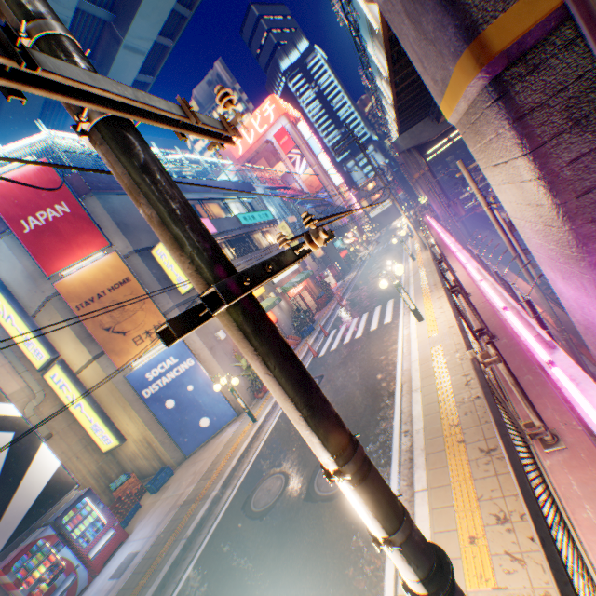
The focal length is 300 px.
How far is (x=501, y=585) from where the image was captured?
3.22m

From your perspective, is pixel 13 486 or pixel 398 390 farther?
pixel 13 486

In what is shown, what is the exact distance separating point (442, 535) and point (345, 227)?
42.4 m

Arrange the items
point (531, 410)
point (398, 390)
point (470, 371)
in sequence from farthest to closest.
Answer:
point (398, 390) → point (470, 371) → point (531, 410)

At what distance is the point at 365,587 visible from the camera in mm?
4238

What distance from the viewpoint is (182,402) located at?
12.9 metres

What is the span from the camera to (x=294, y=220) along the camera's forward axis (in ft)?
118

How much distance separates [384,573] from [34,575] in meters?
9.72

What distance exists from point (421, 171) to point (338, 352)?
26511mm

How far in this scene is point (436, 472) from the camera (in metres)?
4.91

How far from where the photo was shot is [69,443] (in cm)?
1316

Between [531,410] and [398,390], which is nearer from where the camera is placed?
[531,410]

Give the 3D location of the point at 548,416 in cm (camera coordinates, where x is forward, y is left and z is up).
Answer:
(344, -289, -137)

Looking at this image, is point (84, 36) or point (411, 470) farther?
point (84, 36)

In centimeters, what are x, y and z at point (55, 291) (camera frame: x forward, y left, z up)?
(1214, 988, 28)

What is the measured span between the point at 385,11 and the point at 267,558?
1066 cm

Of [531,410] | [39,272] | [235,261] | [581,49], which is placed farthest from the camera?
[235,261]

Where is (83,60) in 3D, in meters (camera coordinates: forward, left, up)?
(1.27, 0.92, 1.02)

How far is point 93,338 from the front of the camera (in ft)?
40.5

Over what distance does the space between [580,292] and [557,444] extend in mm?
3123

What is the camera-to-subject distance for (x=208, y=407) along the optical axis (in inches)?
519

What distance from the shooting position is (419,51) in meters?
5.11

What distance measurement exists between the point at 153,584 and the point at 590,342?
35.6ft
